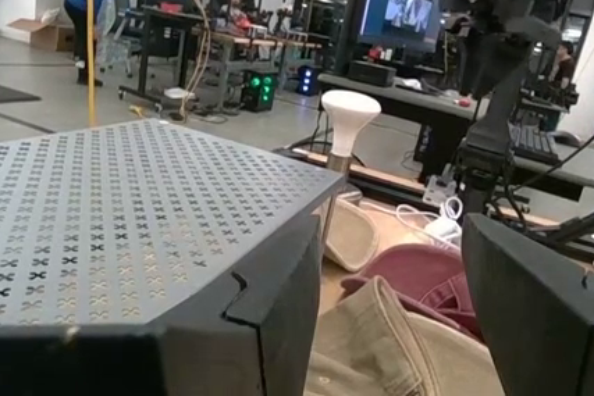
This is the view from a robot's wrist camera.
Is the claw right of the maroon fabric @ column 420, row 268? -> No.
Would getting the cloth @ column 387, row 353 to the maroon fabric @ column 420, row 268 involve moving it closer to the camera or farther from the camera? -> Farther.
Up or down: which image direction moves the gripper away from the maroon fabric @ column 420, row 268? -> Up.
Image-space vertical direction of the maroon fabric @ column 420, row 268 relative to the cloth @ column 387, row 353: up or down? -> Up.
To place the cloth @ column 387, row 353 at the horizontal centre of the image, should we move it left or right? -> Left.
